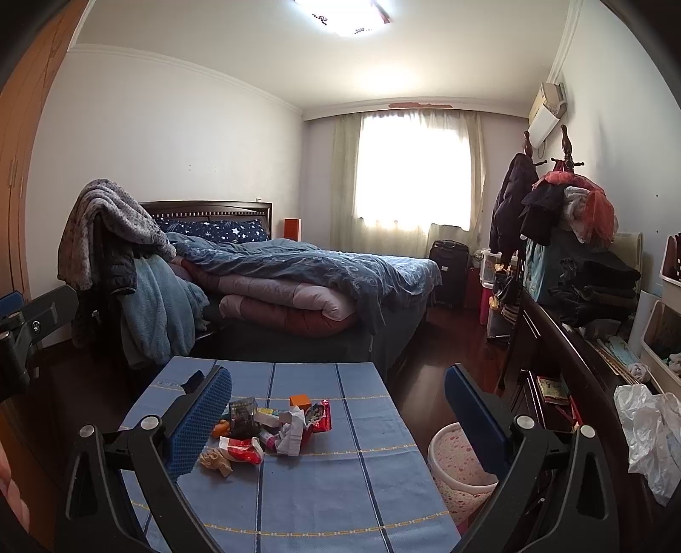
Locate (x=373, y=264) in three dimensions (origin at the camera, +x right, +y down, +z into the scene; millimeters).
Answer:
(126, -97, 890)

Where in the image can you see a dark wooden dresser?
(570, 380)

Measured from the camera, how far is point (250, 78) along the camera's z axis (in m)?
2.128

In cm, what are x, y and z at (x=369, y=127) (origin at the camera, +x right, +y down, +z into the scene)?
(44.6, -225.4, 302.3)

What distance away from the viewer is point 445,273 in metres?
2.676

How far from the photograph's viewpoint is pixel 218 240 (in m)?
2.118

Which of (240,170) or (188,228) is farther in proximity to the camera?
(240,170)

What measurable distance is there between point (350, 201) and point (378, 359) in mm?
2791

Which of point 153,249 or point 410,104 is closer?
point 153,249

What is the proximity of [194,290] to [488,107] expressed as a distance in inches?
139.76

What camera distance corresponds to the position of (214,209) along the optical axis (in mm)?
2394

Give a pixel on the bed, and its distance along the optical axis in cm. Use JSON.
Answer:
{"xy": [297, 289], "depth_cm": 81.4}

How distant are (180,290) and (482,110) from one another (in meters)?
3.539

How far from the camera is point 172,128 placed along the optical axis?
1.718m

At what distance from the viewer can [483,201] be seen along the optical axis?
2.616m

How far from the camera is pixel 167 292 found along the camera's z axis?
0.765 meters

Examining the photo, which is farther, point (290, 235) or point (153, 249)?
point (290, 235)

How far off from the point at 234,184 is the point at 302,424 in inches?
112.49

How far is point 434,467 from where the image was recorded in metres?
0.423

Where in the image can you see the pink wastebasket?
(457,460)
